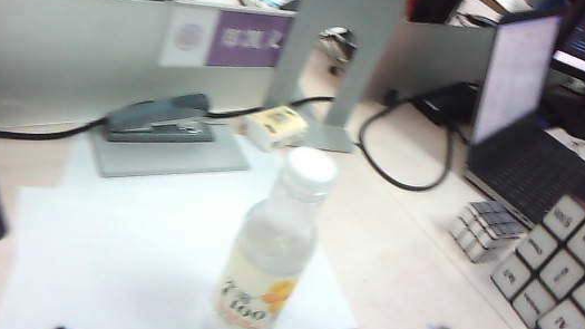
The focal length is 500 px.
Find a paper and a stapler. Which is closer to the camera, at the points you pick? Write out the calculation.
Paper: at (119, 262), depth ≈ 47.7 cm
Stapler: at (169, 119), depth ≈ 61.7 cm
Depths: 47.7 < 61.7
Answer: paper
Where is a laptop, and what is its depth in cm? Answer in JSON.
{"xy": [520, 165], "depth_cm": 90.9}
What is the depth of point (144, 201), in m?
0.546
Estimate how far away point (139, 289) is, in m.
0.464
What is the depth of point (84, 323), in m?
0.422
